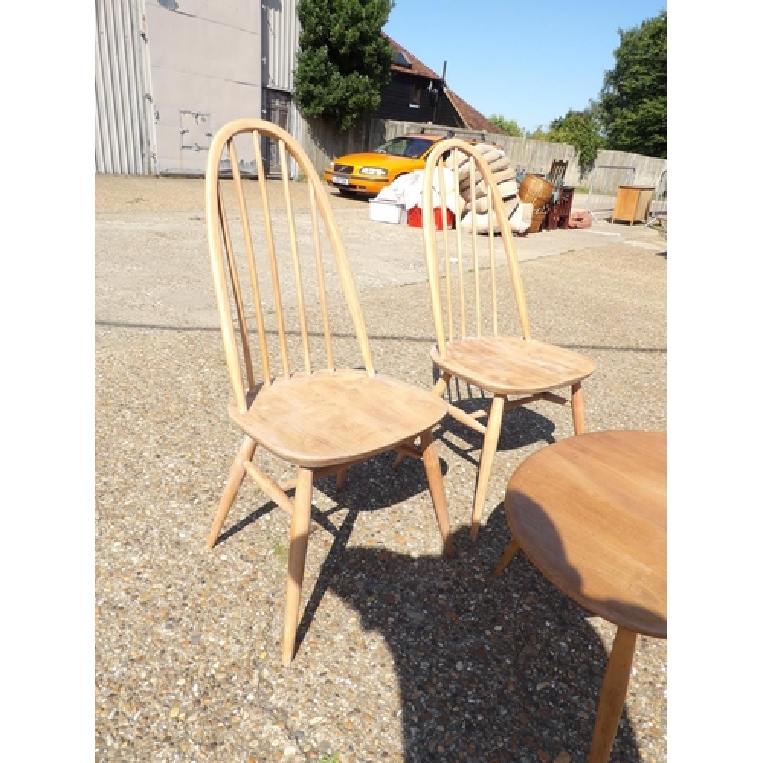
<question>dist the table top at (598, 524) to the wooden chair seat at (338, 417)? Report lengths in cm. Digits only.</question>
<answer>47.3</answer>
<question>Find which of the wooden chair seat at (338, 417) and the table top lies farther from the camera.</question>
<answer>wooden chair seat</answer>
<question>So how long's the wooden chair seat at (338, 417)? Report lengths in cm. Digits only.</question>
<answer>37.7</answer>
